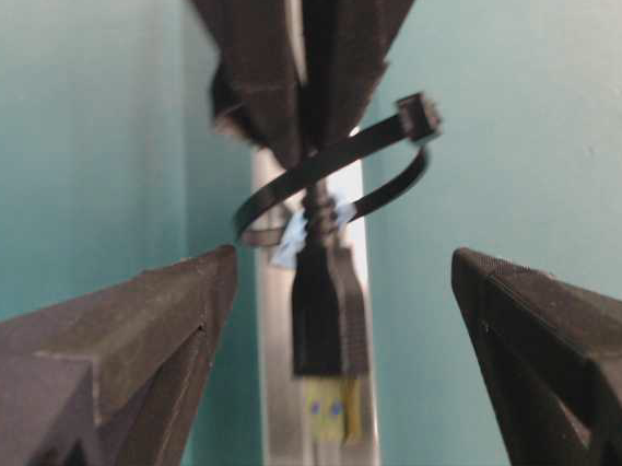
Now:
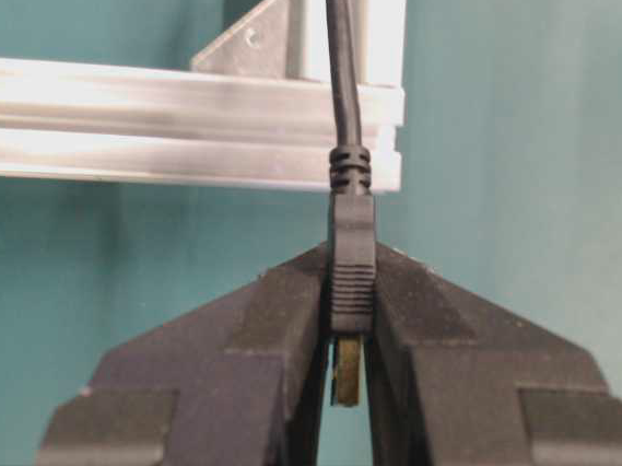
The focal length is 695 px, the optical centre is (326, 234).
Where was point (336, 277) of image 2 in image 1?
moved
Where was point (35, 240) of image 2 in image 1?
out of view
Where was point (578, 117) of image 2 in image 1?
out of view
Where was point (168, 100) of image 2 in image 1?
out of view
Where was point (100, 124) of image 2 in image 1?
out of view
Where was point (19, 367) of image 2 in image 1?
out of view
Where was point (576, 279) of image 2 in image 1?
out of view
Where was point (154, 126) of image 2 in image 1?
out of view
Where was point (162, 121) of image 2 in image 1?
out of view
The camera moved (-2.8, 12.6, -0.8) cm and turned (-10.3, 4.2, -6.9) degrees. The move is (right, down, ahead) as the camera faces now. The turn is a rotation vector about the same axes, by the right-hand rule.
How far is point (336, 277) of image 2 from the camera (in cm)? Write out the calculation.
Same point in image 1: it moved, so can't triangulate
Estimated depth ≈ 12.4 cm
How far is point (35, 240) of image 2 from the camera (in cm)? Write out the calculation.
Same point in image 1: out of view, so can't triangulate
Estimated depth ≈ 20.9 cm
